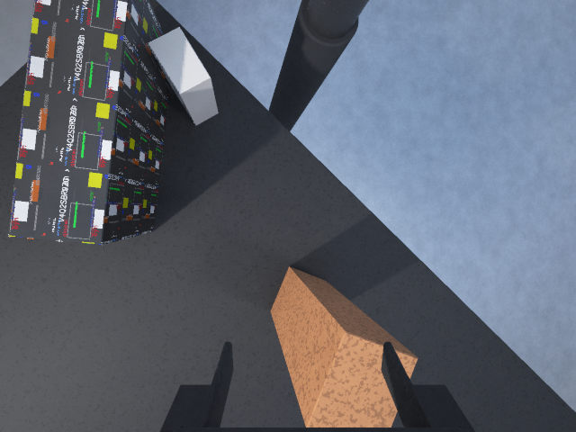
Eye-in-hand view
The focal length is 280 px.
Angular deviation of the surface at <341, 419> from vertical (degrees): 90
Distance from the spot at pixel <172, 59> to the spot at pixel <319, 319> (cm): 29.1
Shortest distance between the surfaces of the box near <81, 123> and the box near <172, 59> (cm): 0.4
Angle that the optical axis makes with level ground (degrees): 80
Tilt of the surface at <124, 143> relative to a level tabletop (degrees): 90
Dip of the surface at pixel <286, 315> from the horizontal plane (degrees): 90
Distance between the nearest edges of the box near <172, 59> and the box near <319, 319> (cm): 24.4
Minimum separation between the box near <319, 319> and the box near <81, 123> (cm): 19.8
